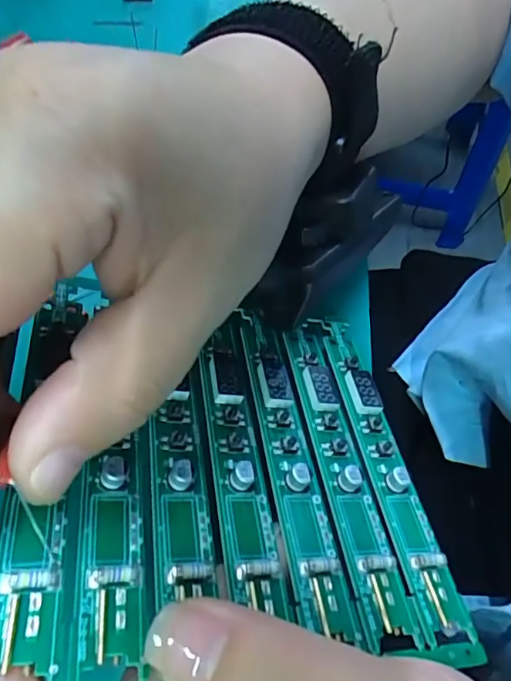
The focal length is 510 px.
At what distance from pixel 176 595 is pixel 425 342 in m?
0.279

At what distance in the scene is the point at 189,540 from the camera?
0.124 m

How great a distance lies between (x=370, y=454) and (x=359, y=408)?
0.016m

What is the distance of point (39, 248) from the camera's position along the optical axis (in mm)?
83

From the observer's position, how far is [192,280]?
106 mm

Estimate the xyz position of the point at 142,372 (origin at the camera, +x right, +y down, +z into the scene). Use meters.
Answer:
(-0.023, 0.006, 0.103)

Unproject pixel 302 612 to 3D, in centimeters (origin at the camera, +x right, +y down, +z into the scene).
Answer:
(1.1, 6.4, 12.2)

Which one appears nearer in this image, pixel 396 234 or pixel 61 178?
pixel 61 178

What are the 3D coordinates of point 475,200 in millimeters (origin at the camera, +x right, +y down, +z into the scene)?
(438, -279, 1021)

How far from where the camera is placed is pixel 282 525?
13.6cm

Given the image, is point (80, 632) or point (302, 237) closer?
point (80, 632)

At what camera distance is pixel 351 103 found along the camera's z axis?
148 mm

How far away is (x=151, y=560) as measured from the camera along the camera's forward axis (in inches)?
4.64

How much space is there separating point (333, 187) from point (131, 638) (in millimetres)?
132

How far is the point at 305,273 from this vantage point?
162 millimetres

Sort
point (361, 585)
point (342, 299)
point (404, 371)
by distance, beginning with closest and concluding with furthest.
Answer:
point (361, 585), point (342, 299), point (404, 371)

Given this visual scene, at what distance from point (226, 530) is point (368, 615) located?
1.58 inches

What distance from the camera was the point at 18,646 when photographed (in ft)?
0.322

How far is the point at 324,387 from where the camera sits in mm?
170

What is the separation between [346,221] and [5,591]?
0.446 ft

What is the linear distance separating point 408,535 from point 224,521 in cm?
5.5

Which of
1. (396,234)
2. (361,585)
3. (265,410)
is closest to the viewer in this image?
(361,585)

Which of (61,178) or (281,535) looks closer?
(61,178)
